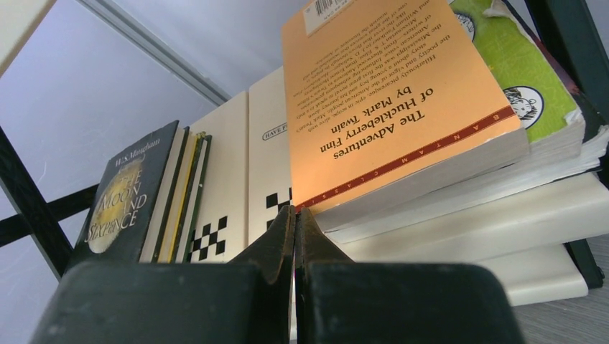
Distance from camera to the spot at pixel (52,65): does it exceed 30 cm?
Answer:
yes
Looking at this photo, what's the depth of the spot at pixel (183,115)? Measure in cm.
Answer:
The depth is 68.1 cm.
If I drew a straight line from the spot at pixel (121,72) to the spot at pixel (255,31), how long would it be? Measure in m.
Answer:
Just about 0.290 m.
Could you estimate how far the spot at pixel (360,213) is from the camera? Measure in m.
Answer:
Somewhere near 0.160 m.
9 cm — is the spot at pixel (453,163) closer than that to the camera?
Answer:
no
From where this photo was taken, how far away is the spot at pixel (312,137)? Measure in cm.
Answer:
Depth: 17.9 cm.
